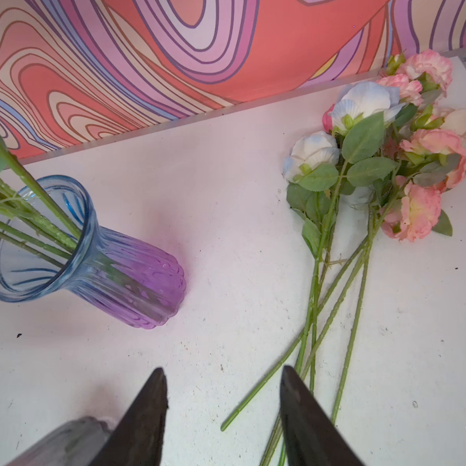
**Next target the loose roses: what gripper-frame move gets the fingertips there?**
right by 18.8 cm; up by 1.5 cm; forward by 26.5 cm

